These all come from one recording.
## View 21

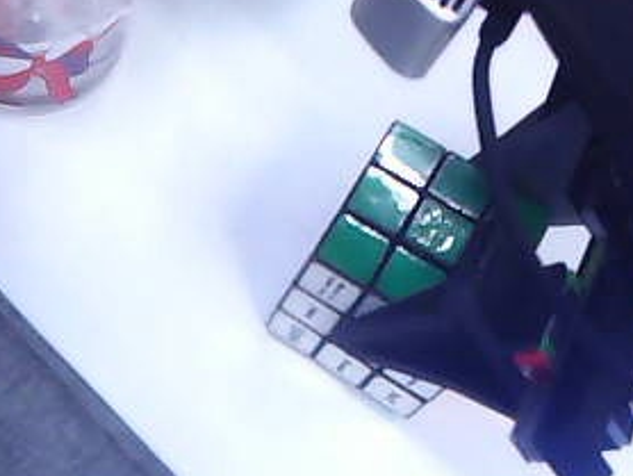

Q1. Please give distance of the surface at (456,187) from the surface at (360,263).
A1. 3.6 centimeters

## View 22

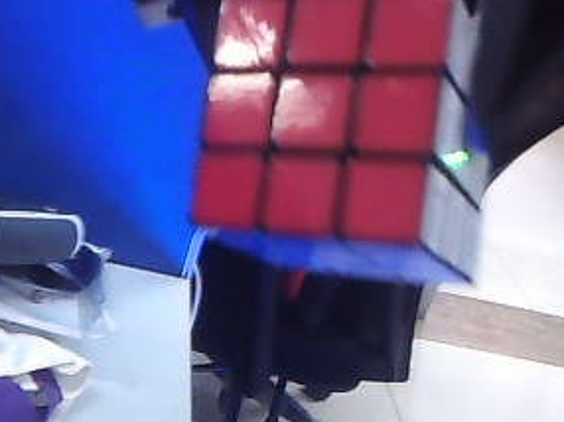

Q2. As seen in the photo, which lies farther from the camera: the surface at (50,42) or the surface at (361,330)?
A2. the surface at (361,330)

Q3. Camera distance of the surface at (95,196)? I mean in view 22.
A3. 82.8 centimeters

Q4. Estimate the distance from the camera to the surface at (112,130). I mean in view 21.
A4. 36.5 centimeters

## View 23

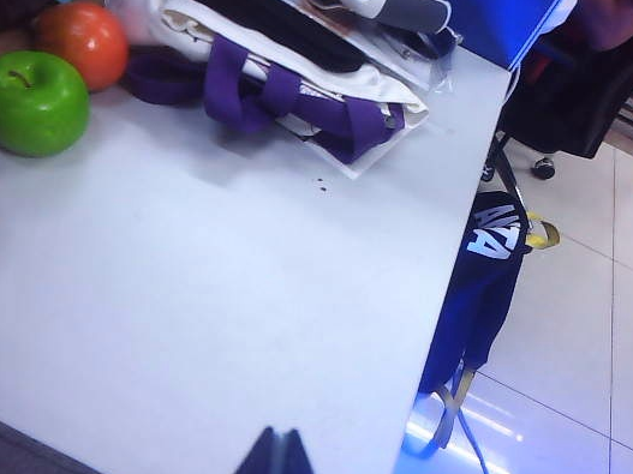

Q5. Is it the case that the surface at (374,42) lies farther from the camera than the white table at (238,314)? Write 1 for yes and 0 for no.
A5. 1

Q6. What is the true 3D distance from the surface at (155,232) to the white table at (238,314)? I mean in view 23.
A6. 9.7 centimeters

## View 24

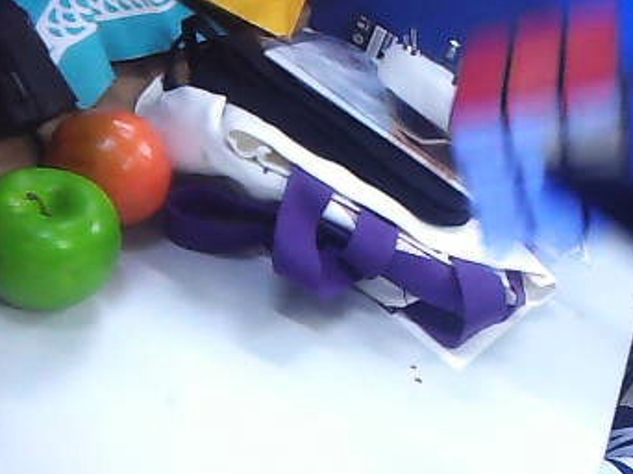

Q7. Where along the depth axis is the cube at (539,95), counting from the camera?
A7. 27.2 centimeters

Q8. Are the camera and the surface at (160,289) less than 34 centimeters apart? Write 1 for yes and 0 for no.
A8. 0

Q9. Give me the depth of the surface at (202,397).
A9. 51.1 centimeters

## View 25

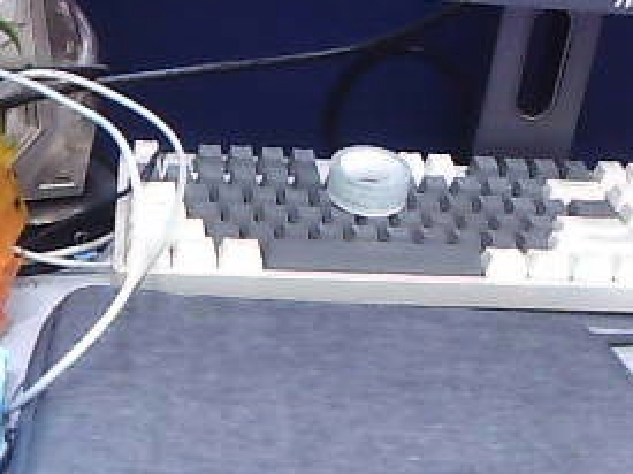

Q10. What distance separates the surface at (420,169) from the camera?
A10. 63.2 centimeters

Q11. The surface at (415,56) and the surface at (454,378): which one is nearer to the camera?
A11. the surface at (454,378)

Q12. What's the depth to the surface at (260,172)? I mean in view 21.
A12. 37.2 centimeters

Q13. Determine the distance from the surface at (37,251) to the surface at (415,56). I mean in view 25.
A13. 28.5 centimeters

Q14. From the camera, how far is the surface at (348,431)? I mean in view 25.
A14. 41.7 centimeters

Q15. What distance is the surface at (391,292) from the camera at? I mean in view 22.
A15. 148.8 centimeters

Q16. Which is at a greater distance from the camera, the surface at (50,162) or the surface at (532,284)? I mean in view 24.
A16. the surface at (532,284)

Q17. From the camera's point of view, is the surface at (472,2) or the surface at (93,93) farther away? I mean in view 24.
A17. the surface at (472,2)

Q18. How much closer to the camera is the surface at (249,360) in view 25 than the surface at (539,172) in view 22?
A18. 356.4 centimeters

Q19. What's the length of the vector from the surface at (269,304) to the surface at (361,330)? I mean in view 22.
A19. 18.5 centimeters

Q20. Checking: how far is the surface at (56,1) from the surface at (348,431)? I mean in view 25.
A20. 28.5 centimeters

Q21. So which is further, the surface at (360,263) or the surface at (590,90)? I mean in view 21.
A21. the surface at (360,263)

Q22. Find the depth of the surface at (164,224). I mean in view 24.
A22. 60.4 centimeters

